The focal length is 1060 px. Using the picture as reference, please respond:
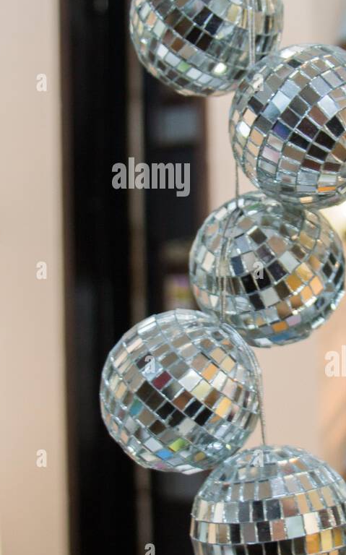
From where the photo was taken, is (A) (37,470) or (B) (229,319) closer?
(B) (229,319)

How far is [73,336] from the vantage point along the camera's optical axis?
389 cm

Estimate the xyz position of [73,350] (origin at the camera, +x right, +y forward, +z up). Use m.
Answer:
(-0.37, 3.91, -0.27)

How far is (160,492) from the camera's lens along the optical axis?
12.1 ft

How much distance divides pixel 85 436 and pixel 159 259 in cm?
70

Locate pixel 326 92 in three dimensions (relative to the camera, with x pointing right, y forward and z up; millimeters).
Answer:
(93, 643, 113)

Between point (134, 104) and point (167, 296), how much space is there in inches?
27.1

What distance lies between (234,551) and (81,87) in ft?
10.6

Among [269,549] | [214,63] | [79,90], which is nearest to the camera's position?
[269,549]

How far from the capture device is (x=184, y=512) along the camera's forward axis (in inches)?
144

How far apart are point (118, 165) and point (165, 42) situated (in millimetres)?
2961

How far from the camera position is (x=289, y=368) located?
3840 mm

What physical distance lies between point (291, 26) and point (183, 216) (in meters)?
0.80

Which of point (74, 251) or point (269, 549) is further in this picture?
point (74, 251)

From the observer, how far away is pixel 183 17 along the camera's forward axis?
0.75m

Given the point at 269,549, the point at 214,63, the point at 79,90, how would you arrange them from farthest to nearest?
the point at 79,90 > the point at 214,63 > the point at 269,549

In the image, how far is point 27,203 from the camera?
433 cm

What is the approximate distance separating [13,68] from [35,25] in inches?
7.9

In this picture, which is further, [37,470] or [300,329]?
[37,470]

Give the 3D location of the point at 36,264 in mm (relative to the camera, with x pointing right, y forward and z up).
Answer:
(-551, 4272, 54)

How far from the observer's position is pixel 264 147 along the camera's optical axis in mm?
653

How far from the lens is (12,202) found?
4324 mm

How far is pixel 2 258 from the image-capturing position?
4299 millimetres
